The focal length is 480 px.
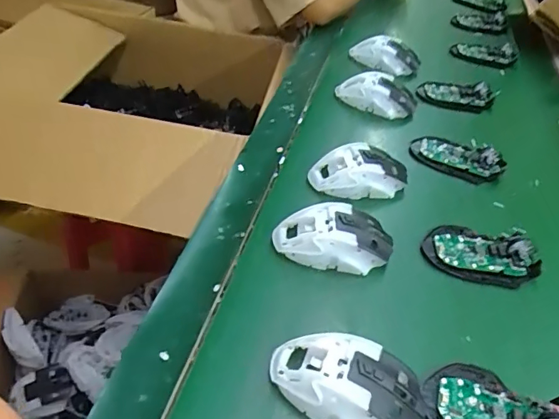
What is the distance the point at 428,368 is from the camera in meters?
0.417

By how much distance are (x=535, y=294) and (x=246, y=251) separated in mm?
287

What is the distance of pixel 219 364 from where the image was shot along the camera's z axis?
1.302 feet

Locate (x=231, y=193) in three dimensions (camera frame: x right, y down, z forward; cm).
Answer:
(-5.2, -1.7, 52.7)

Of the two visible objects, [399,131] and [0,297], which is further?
[0,297]

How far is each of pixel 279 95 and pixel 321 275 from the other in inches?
12.43

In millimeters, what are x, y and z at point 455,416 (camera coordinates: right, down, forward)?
(133, 157, 368)

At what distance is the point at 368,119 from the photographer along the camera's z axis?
0.696 metres

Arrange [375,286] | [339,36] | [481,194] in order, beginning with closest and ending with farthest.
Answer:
1. [375,286]
2. [481,194]
3. [339,36]

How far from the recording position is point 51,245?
141.3 cm

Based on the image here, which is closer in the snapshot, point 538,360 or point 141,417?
point 141,417

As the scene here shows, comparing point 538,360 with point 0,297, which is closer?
point 538,360

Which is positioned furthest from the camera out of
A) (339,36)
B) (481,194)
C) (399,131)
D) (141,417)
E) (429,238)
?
(339,36)

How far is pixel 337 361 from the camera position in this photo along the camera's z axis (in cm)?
36.4

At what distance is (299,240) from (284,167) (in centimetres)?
14.3

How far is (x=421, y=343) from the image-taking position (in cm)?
42.9

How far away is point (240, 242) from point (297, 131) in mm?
224

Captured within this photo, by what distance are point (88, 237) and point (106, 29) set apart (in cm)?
56.4

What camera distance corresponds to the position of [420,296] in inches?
18.16

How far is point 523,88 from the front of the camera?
0.824 m

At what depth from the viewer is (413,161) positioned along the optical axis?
2.051ft

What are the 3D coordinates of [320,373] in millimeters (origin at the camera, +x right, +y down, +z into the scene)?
(30, 121, 358)

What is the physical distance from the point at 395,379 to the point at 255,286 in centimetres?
15.1
